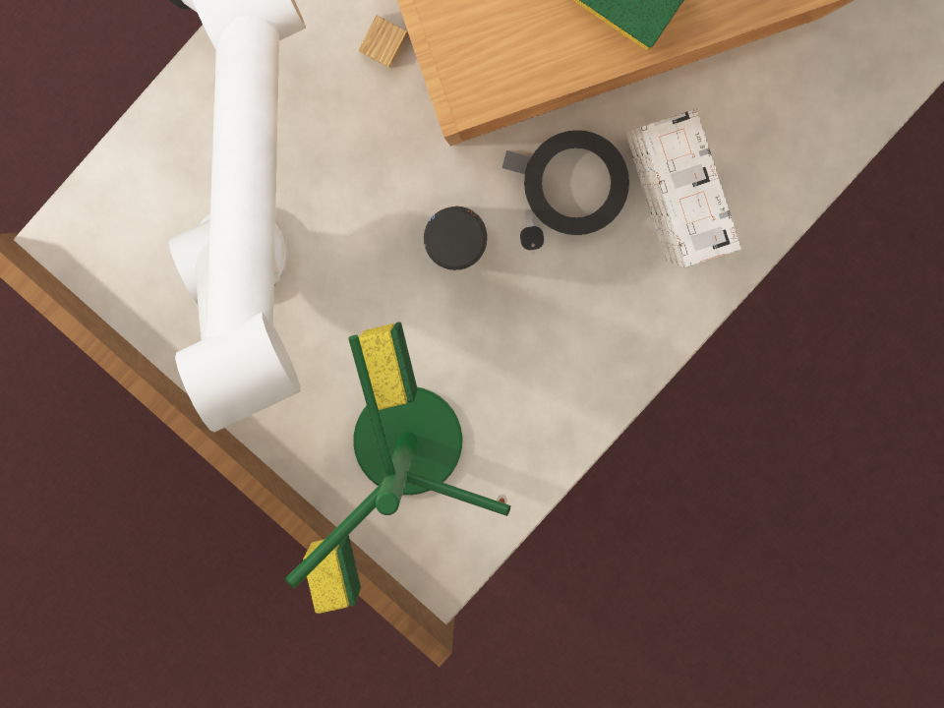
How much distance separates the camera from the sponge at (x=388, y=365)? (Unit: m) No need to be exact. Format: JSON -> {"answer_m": 1.9}
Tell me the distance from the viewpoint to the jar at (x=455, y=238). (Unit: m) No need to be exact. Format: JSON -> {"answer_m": 2.1}
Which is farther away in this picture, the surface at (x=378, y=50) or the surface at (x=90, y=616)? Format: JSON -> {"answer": "surface at (x=90, y=616)"}
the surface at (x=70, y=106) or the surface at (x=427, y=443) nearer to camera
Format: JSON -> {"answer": "surface at (x=427, y=443)"}
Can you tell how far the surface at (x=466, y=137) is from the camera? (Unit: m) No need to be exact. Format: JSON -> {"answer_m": 2.2}
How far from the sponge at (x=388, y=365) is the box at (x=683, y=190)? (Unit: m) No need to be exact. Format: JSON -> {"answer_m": 0.4}
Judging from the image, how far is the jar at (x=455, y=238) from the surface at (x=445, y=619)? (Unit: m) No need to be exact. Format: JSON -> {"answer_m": 0.4}
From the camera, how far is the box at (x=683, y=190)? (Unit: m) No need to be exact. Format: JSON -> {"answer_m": 2.0}
